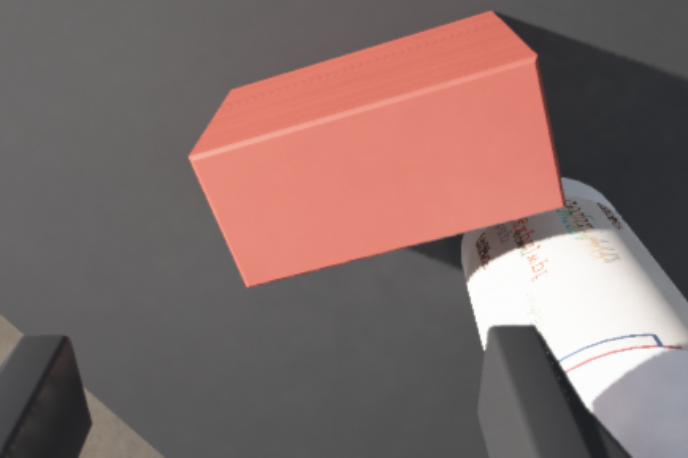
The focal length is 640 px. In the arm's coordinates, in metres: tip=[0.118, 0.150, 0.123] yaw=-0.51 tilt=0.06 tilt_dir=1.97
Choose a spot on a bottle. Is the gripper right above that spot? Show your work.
Bottle: pixel (620, 332)
Where the gripper would land: (308, 218)
Offset right in the image ≈ 0.071 m
Offset up in the image ≈ -0.015 m
Image right, in the arm's axes = (cos(yaw), sin(yaw)) = (cos(-0.51), sin(-0.51)) = (0.873, -0.488)
Image up, in the arm's axes = (-sin(yaw), cos(yaw)) = (0.488, 0.873)
Move = offset right · image right + offset up · image up = 0.071 · (0.873, -0.488) + (-0.015) · (0.488, 0.873) = (0.055, -0.048) m
Goal = tip + move = (0.118, 0.150) + (0.055, -0.048) = (0.173, 0.102) m
Distance to move = √(0.055² + (-0.048)²) = 0.073 m
Lined up (within 0.02 m)? 0.073 ≥ 0.02, so no
